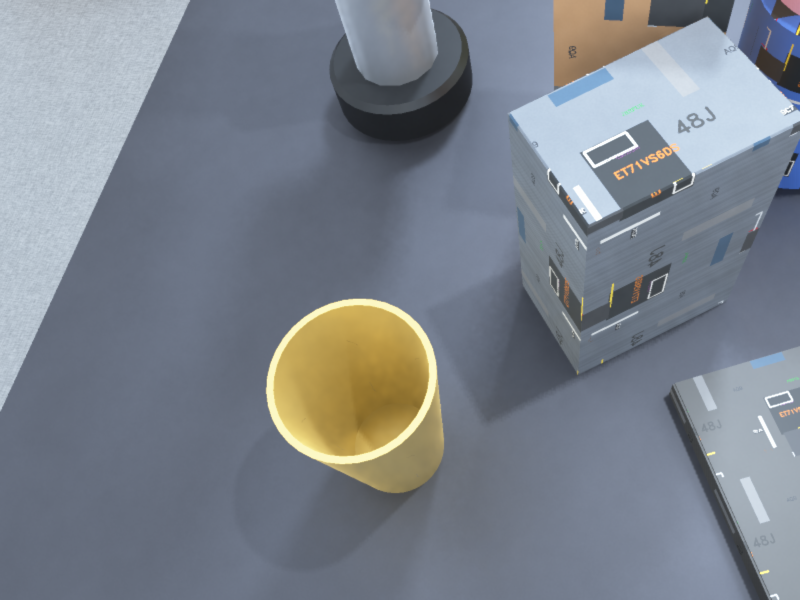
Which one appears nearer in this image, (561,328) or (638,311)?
(638,311)

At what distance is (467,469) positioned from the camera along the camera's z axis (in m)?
0.404

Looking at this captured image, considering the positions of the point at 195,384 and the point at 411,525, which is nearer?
the point at 411,525

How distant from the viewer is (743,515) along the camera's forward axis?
0.355 metres

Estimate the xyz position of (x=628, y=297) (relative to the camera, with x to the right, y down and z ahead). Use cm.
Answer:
(10.6, -0.1, 35.2)

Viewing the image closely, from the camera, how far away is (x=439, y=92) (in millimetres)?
478

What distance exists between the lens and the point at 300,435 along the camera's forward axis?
33.3 cm

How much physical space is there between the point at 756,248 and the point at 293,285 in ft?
0.893

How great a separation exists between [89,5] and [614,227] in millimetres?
2037

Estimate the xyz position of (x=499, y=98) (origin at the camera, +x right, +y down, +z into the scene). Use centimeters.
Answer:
(6.7, -13.5, 50.9)

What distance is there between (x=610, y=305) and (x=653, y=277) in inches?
0.90

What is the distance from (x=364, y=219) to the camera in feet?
1.596

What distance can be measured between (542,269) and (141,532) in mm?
262

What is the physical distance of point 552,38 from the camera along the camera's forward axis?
0.524 m

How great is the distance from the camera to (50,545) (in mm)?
428

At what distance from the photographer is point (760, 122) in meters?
0.284

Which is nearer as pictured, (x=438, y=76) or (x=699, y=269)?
(x=699, y=269)
